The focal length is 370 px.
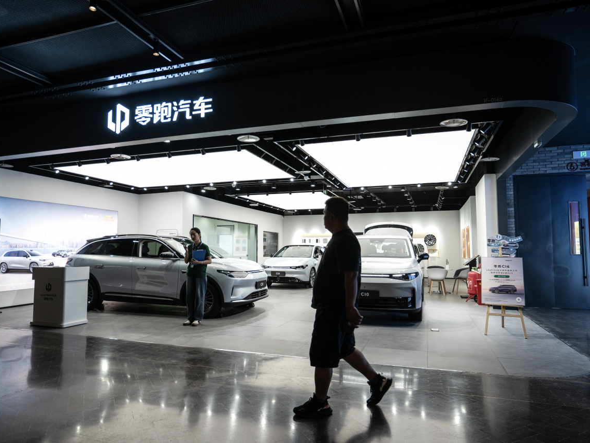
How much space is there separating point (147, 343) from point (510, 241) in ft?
20.0

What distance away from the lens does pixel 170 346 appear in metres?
4.95

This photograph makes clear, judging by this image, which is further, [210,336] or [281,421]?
[210,336]

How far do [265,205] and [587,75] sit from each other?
13.4m

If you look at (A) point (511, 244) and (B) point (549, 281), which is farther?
(B) point (549, 281)

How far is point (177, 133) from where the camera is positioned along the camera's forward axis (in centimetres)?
544

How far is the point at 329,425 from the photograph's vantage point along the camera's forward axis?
2.67m

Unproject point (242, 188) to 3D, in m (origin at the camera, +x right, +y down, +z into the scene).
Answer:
(-1.87, -1.17, 13.17)

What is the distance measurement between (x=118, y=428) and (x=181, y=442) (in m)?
0.54

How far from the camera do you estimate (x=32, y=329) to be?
19.9ft

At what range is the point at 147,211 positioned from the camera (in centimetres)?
1271

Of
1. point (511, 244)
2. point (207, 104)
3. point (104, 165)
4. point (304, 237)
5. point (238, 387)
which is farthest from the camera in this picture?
point (304, 237)

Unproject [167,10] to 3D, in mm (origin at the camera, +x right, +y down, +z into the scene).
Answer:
(-1327, -2183, 3854)

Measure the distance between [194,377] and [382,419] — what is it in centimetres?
188

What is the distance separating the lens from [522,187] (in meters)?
8.78

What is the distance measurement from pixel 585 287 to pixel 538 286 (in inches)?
34.5

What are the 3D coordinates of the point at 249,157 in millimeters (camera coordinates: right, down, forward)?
(-938, -1316, 7653)

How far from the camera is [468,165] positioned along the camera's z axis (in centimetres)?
914

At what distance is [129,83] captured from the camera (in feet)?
17.1

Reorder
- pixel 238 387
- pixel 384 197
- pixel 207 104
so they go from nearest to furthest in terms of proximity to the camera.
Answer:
1. pixel 238 387
2. pixel 207 104
3. pixel 384 197

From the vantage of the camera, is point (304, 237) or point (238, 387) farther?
point (304, 237)

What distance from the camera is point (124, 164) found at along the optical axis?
27.1ft

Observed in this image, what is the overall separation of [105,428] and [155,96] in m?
4.60
